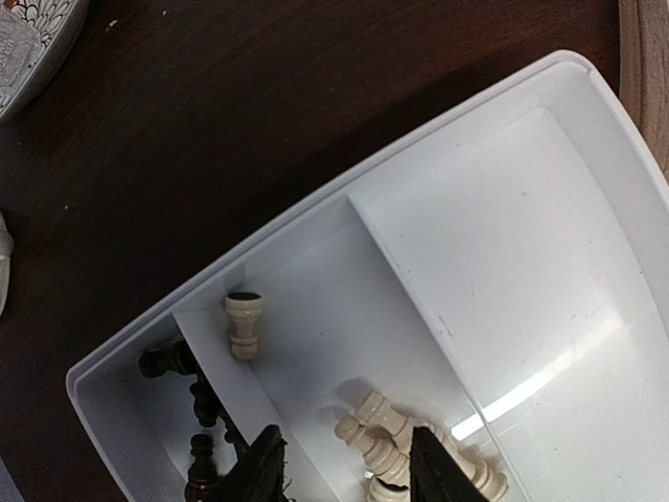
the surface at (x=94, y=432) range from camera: 12.5 cm
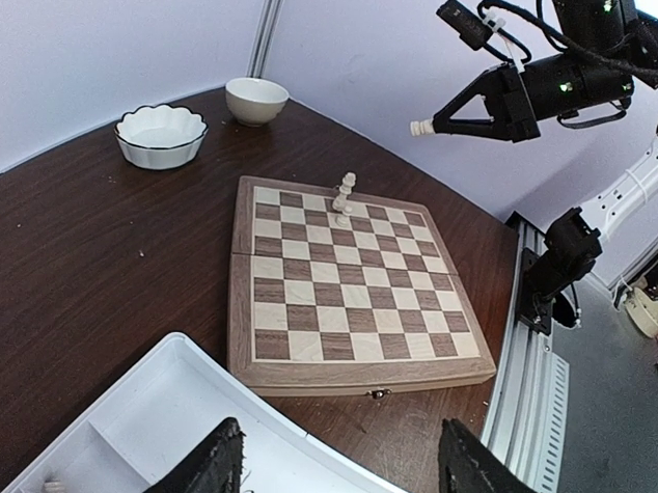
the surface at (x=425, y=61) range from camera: 61.9 cm
